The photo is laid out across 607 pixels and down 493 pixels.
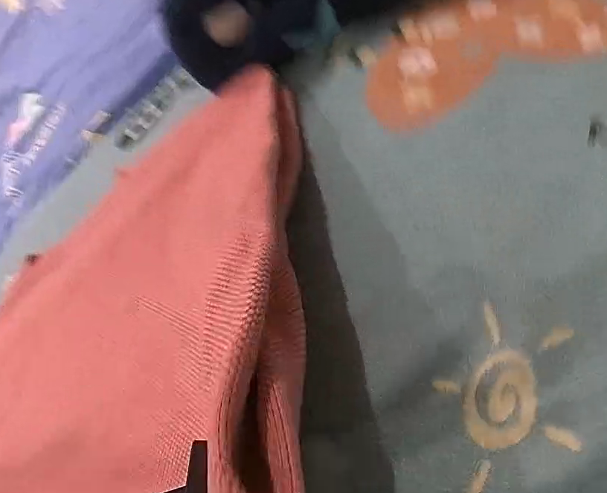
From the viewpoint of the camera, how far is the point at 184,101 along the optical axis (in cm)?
38.3

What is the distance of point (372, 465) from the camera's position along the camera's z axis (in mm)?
123

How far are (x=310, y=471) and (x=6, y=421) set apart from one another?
197mm

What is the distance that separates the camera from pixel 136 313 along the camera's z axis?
0.644 feet

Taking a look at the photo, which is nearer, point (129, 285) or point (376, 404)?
point (376, 404)

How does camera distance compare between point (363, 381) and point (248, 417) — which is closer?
point (248, 417)

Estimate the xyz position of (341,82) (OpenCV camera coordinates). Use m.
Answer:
(0.023, -0.092, 0.247)

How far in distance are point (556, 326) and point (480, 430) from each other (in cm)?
3.7

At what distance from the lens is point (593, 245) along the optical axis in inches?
4.86

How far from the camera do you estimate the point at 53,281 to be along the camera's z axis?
27.7 centimetres

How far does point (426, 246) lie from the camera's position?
15.8 cm

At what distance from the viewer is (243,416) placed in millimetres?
105

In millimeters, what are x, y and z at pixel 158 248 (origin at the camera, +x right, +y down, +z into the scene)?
(-71, 0, 219)

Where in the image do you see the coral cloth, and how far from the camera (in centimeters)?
[133,334], 18.7 centimeters

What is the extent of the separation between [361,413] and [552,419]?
0.059 metres

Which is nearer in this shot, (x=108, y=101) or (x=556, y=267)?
(x=556, y=267)

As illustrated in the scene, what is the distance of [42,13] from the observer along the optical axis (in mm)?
840

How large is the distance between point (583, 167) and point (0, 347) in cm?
36.0
